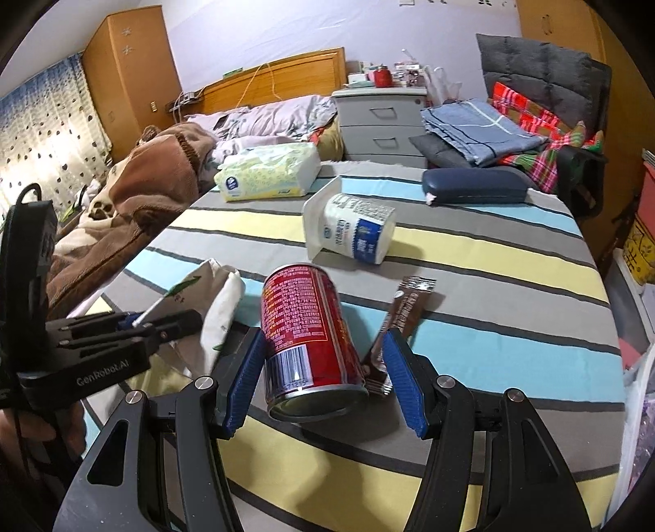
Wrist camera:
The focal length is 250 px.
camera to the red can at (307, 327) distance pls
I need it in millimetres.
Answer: 120 millimetres
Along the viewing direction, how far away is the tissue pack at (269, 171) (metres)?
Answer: 0.301 metres
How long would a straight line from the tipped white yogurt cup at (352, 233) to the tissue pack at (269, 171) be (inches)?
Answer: 6.9 inches
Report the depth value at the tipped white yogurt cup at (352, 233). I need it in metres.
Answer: 0.187 metres
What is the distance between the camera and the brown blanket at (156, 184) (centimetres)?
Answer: 55.2 centimetres
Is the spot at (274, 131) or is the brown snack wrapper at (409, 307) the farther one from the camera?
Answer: the spot at (274, 131)
